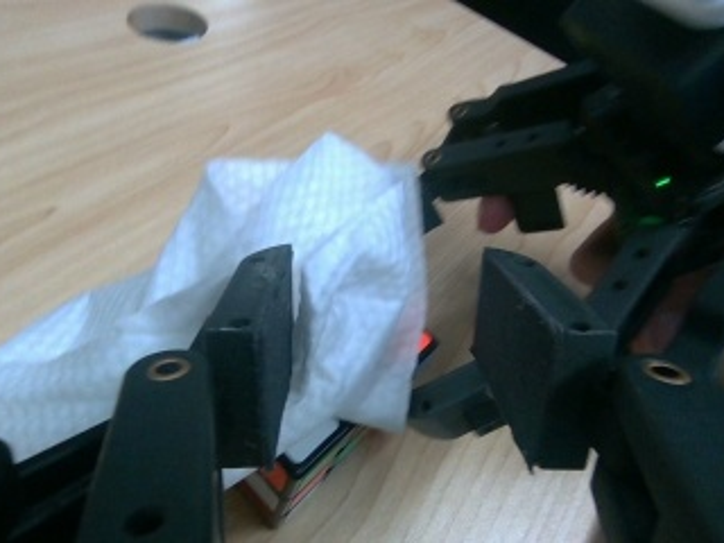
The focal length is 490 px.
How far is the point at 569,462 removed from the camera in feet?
0.26

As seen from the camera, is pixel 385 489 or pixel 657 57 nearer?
pixel 657 57

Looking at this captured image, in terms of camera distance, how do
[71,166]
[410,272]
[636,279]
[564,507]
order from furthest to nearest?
[71,166], [564,507], [636,279], [410,272]

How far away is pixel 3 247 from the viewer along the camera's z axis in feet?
0.61

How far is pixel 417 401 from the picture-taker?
13.1 centimetres

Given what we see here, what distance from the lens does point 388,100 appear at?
0.32 meters

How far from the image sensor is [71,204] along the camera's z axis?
20.5 centimetres

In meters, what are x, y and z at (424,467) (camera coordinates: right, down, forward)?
(0.022, 0.069, 0.175)

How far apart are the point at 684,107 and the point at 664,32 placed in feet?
0.06

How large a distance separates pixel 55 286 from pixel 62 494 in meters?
0.14

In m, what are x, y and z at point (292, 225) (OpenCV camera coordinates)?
(-0.014, -0.009, 0.100)

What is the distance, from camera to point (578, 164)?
15.8 cm

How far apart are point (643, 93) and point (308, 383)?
0.11m

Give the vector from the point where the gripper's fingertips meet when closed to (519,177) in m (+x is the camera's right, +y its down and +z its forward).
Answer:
(0.047, -0.034, 0.055)

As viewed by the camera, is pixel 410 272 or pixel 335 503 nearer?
pixel 410 272

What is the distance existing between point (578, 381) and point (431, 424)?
0.06 meters

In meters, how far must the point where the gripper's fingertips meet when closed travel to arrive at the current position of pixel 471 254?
0.14

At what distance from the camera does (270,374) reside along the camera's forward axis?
76mm

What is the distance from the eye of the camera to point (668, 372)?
2.75 inches

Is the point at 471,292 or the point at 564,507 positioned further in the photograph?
the point at 471,292

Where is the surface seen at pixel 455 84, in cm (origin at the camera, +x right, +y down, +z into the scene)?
(6.6, -13.2, 35.0)

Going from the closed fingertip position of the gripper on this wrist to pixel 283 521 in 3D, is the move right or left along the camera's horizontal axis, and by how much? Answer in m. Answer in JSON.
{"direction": "left", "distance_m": 0.030}

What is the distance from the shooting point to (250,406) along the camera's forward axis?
0.07 m

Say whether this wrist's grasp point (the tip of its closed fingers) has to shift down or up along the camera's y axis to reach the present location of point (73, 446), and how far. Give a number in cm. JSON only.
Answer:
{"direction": "down", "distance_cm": 2.1}

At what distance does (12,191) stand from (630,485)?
0.780ft

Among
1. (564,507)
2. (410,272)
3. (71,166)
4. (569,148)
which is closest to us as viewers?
(410,272)

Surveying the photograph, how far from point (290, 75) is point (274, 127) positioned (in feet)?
0.19
